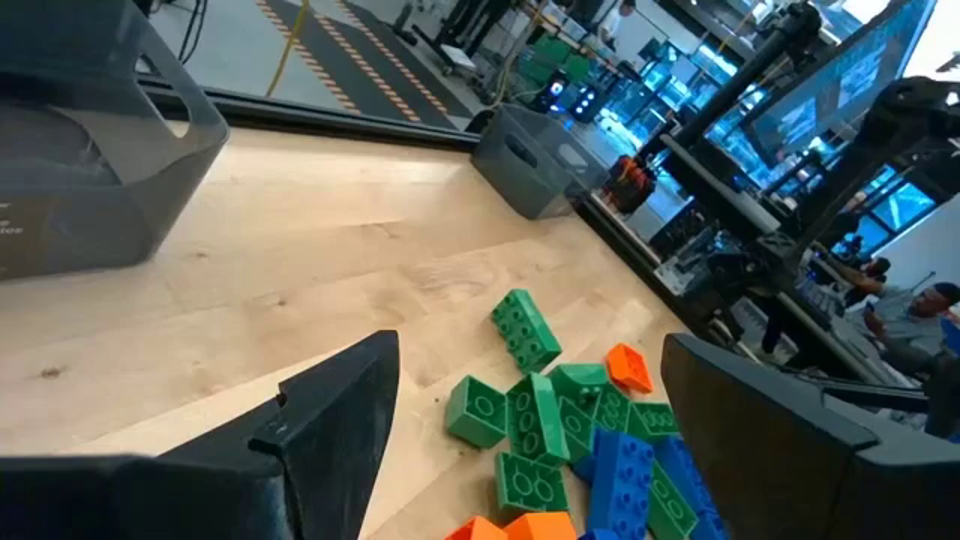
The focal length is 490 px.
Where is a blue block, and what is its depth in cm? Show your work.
Pixel: (624, 455)
Edge pixels: (593, 483), (648, 488)
Size in the image = √((648 - 593)² + (488 - 483)²) = 55 px
Physical size ≈ 3.7 cm
Depth = focal length × physical size / size in the image = 490 × 3.7 / 55 = 33.0 cm
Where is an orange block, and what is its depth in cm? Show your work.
Pixel: (624, 360)
Edge pixels: (618, 344), (635, 389)
Size in the image = √((635 - 618)² + (389 - 344)²) = 48 px
Physical size ≈ 4.9 cm
Depth = focal length × physical size / size in the image = 490 × 4.9 / 48 = 50.0 cm
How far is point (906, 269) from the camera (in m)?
3.85
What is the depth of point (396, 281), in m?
0.37
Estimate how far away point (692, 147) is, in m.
1.27
